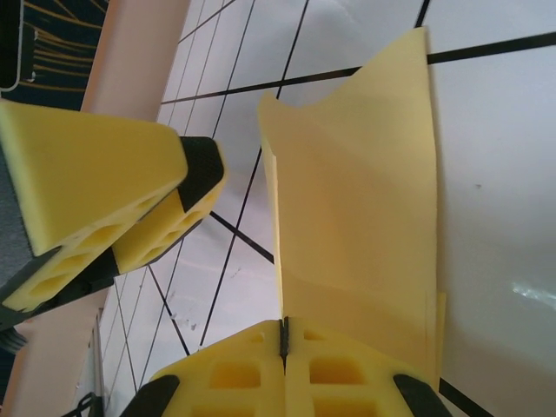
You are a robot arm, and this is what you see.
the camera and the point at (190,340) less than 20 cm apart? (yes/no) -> No.
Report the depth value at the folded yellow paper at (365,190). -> Estimated at 13.4 cm.
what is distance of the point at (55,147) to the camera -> 7.6 cm, roughly.
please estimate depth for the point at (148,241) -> Its depth is about 12.1 cm.
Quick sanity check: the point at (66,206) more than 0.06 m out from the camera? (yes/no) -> Yes.
